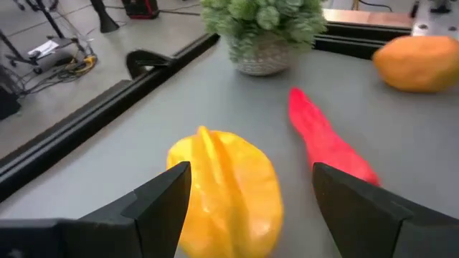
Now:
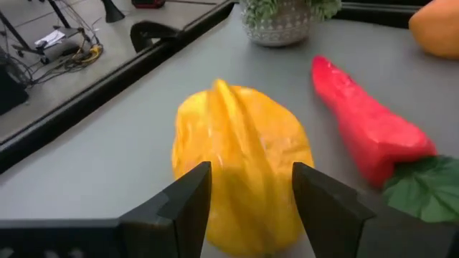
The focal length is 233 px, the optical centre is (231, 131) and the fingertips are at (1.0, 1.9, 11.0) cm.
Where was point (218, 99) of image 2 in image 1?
[201, 144]
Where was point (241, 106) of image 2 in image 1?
[220, 150]
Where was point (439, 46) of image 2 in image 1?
[398, 82]
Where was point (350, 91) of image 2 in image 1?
[317, 125]
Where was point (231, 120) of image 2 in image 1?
[210, 163]
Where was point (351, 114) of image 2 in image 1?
[315, 147]
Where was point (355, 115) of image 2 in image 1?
[318, 148]
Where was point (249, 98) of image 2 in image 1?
[227, 143]
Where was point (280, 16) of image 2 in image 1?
[261, 51]
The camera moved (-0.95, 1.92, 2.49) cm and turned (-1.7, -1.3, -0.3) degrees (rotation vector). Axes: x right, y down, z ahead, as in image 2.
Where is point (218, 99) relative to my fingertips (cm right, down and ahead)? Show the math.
Match in image 1: (201, 144)
Lens distortion: small
With the camera's turn undone = (201, 144) rotated by (1.7, 1.3, 0.3) degrees = (206, 137)
Disparity in y = 137 − 99 = 38 px
Pixels from centre = 137 − 131 = 6 px
Depth = (focal length × move down − pixels from centre × move ahead) ÷ disparity = (233 × 1.92 − 6 × 2.49) ÷ 38 = (447.36 − 14.94) ÷ 38 = 432.42 ÷ 38 = 11.4 cm
Right of the camera = (x − centre x) × depth ÷ focal length = (218 − 231) × 11.4 ÷ 233 = -0.6 cm
Down from the camera = (y − centre y) × depth ÷ focal length = (99 − 131) × 11.4 ÷ 233 = -1.6 cm
Offset = (right, down, depth) − fingertips = (-0.6, -1.6, 11.4) − (1.0, 1.9, 11.0) = (-1.6, -3.5, 0.4) cm
Between the fingers? no
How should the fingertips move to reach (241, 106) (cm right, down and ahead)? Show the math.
Match in image 1: (220, 150)
Lens distortion: small
With the camera's turn undone = (220, 150) rotated by (1.7, 1.3, 0.3) degrees = (225, 143)
Disparity in y = 143 − 106 = 37 px
Pixels from centre = 143 − 131 = 12 px
Depth = (focal length × move down − pixels from centre × move ahead) ÷ disparity = (233 × 1.92 − 12 × 2.49) ÷ 37 = (447.36 − 29.88) ÷ 37 = 417.48 ÷ 37 = 11.3 cm
Right of the camera = (x − centre x) × depth ÷ focal length = (241 − 231) × 11.3 ÷ 233 = 0.5 cm
Down from the camera = (y − centre y) × depth ÷ focal length = (106 − 131) × 11.3 ÷ 233 = -1.2 cm
Offset = (right, down, depth) − fingertips = (0.5, -1.2, 11.3) − (1.0, 1.9, 11.0) = (-0.5, -3.1, 0.3) cm
Between the fingers? no
